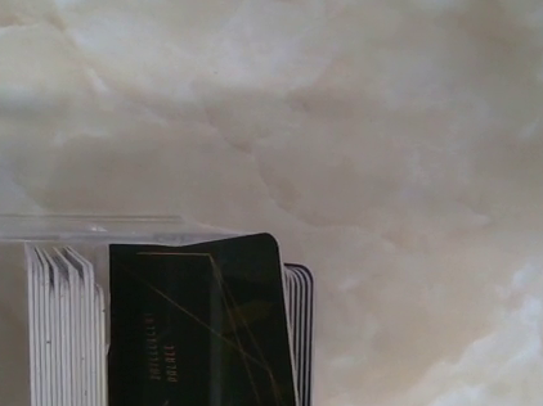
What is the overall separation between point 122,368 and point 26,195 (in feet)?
0.269

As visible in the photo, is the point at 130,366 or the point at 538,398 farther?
the point at 538,398

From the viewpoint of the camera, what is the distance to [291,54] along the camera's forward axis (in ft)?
0.542

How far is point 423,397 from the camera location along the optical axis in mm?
168

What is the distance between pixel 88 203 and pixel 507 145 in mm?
139

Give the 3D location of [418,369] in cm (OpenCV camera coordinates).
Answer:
(5.0, 5.7, 16.8)

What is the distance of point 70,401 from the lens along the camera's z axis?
0.100m

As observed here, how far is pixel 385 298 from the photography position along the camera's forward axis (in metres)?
0.167

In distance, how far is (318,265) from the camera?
6.51 inches

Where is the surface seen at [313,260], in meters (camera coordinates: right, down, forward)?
(0.014, 0.019, 0.165)

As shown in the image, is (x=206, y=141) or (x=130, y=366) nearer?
(x=130, y=366)

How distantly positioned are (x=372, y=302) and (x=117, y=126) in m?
0.100

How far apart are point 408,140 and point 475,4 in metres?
0.050

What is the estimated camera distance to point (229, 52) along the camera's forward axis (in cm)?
16.4

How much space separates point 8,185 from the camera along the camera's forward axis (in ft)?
0.520

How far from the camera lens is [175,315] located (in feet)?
0.322

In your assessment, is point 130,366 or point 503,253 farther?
point 503,253

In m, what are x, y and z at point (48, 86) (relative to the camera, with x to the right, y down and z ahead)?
(-0.069, -0.036, 0.160)

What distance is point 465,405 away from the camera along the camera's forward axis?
169 millimetres

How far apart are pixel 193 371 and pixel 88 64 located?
4.23 inches

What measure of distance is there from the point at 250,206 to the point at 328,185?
2.6 centimetres
